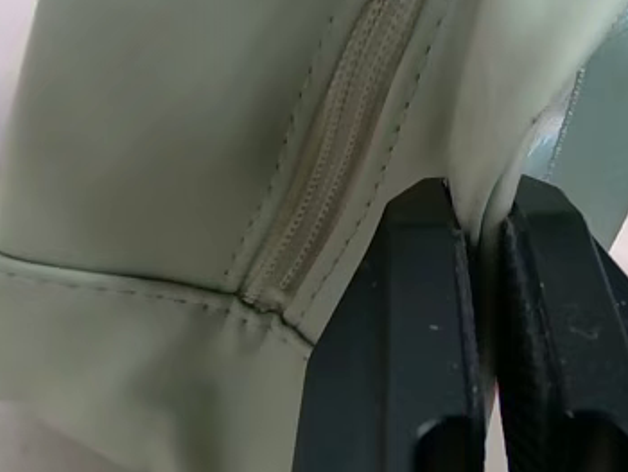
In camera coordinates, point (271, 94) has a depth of 102 mm.
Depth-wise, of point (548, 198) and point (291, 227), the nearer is point (548, 198).
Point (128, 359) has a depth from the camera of 126 mm.
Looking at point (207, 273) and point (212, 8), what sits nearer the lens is point (212, 8).
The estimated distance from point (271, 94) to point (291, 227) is 20 mm.
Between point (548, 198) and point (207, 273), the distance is 57 mm.
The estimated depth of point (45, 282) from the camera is 119 mm.
